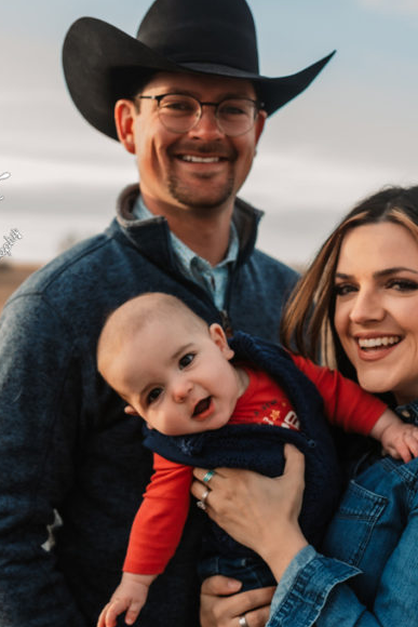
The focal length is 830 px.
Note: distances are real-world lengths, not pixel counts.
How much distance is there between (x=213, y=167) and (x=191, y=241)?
251 millimetres

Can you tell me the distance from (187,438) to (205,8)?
1427 mm

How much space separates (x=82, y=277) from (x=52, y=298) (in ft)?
0.42

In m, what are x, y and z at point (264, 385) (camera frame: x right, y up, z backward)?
(0.15, -0.20, -2.27)

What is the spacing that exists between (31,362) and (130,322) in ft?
0.98

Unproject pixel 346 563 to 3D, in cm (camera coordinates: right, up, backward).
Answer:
(32, -58, -191)

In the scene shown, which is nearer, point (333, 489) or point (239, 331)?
point (333, 489)

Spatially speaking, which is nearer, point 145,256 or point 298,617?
point 298,617

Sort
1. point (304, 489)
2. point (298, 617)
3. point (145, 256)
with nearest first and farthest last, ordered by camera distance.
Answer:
point (298, 617) < point (304, 489) < point (145, 256)

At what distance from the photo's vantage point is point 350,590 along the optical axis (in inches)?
72.6

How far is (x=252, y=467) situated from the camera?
2.08 meters

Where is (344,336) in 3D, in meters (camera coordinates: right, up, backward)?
(0.36, -0.06, -2.20)

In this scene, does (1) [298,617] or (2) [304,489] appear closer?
(1) [298,617]

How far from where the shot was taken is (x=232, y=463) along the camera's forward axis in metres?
2.10

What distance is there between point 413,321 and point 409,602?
66 cm

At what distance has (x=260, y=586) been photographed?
83.7 inches

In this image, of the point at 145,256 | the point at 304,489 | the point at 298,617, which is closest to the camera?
the point at 298,617

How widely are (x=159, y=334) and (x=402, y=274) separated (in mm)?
621

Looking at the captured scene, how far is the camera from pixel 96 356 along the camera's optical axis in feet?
7.47

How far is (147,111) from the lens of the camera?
8.78 ft

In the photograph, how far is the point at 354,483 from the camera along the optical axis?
6.78 feet

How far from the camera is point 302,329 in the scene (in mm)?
2454

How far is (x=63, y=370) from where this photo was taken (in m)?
2.24
